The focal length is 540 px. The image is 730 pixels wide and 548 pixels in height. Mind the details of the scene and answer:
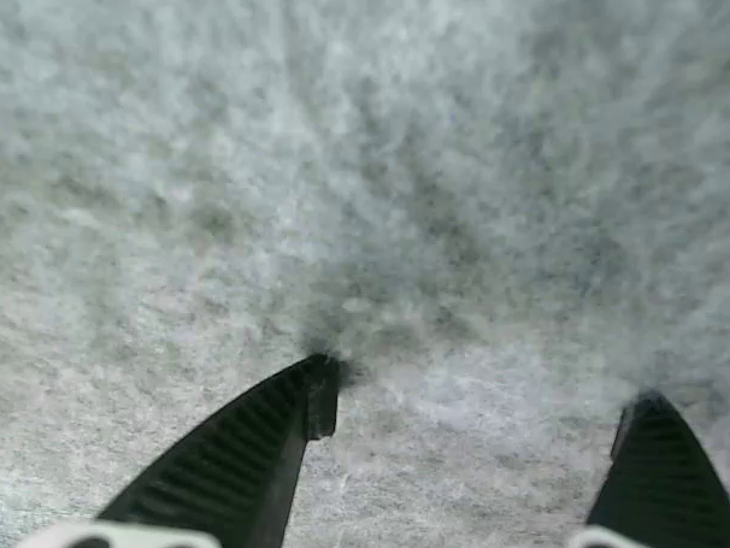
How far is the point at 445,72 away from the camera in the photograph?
0.063m

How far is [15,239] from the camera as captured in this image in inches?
3.60

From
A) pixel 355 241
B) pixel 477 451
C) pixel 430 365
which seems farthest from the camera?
pixel 477 451

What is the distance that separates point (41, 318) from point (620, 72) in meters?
0.107

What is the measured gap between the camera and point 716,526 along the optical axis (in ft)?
0.246

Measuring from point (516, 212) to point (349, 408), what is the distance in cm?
6.2

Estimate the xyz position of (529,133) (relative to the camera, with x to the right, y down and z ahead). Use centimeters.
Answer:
(2.0, -1.7, 6.7)

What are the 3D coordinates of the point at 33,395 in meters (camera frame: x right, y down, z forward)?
(-0.079, 0.029, 0.130)

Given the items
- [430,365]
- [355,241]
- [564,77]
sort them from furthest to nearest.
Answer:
[430,365] → [355,241] → [564,77]

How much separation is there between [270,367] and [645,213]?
7.3cm

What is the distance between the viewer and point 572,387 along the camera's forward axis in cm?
10.2

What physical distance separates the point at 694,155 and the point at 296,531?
15.8cm

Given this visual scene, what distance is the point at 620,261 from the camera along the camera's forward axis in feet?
0.260

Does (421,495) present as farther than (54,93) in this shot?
Yes

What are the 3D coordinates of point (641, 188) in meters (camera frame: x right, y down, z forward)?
(0.036, -0.011, 0.070)

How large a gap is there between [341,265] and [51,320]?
62mm

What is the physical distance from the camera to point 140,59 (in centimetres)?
6.6

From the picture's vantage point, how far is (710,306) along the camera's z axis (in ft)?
0.274

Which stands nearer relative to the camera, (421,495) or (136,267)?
(136,267)

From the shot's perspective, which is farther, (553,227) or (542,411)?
(542,411)

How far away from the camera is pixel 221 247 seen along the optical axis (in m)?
0.087

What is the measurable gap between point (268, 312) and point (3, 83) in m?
0.051

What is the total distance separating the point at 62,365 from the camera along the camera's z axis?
119mm
